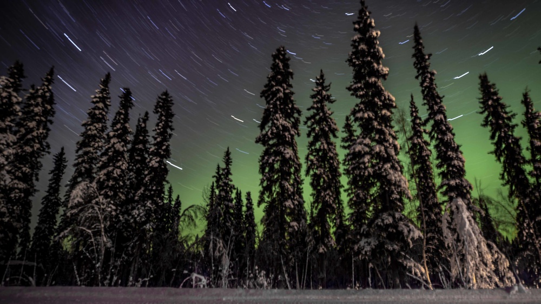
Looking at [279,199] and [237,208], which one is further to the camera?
[237,208]

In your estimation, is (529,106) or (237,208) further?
(237,208)

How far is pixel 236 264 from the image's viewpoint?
14273mm

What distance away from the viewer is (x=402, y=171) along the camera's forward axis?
1609 centimetres

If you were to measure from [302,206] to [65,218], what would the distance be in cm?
1913

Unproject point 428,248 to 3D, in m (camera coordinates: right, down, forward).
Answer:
(12.74, 7.77, 23.00)

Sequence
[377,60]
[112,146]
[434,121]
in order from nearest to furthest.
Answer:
[377,60]
[434,121]
[112,146]

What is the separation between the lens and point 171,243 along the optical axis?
46.3ft

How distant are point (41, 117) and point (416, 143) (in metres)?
34.8

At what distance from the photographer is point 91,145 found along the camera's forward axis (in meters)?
26.8

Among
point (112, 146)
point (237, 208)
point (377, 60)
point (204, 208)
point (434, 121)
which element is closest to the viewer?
point (204, 208)

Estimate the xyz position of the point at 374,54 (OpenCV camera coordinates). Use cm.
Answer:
(672, -630, 1844)

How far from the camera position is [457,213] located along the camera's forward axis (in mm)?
11539

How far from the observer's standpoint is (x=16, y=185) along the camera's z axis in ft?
73.6

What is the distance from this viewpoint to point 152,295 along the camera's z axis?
3602mm

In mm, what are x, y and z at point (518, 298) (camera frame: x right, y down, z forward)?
(2711, 1599, 3123)

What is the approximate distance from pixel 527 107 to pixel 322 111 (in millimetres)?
18445

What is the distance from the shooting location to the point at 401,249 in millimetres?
15492

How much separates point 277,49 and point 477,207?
19.1 meters

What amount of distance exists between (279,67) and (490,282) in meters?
19.4

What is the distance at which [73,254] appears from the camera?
2109 cm

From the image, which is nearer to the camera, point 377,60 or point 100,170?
point 377,60

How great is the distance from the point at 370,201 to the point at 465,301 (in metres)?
14.0
